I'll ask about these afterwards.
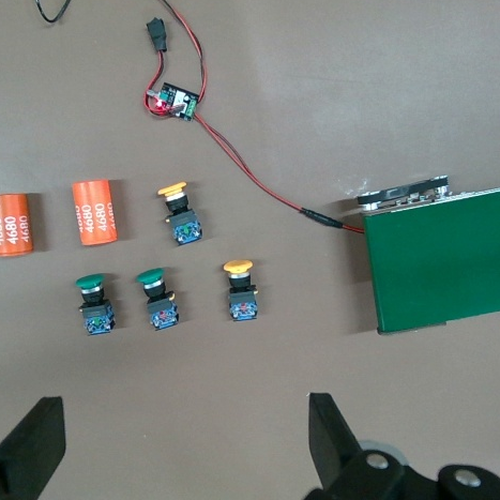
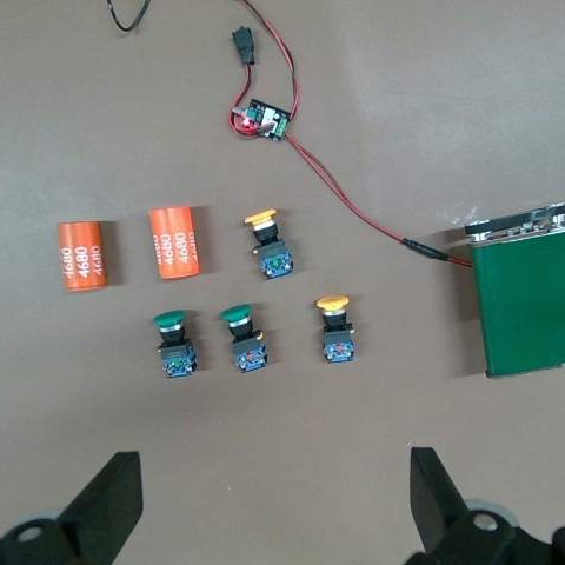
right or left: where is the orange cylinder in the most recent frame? Left
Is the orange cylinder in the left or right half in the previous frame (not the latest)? Left
